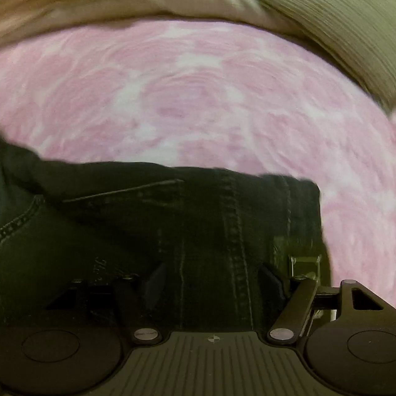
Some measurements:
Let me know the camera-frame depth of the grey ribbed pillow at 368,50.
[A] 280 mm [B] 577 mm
[A]
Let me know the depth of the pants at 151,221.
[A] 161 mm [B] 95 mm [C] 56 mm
[A]
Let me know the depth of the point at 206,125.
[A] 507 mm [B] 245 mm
[B]
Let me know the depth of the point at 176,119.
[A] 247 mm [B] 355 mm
[A]
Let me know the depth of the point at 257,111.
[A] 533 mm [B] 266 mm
[B]
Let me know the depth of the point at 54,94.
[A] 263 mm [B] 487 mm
[A]
